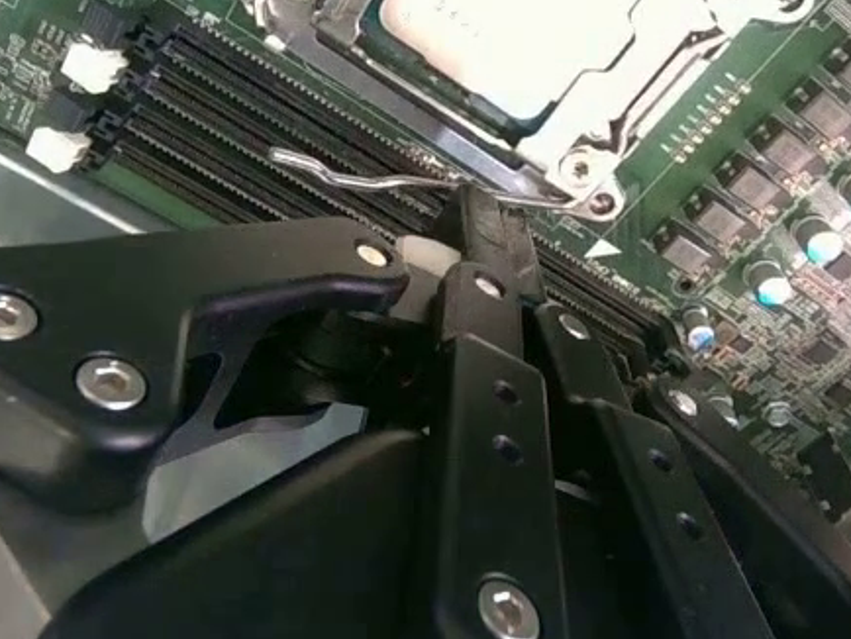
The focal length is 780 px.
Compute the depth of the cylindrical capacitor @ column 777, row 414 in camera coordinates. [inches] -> 8.4
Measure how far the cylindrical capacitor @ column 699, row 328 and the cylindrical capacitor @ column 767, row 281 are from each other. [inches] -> 0.8
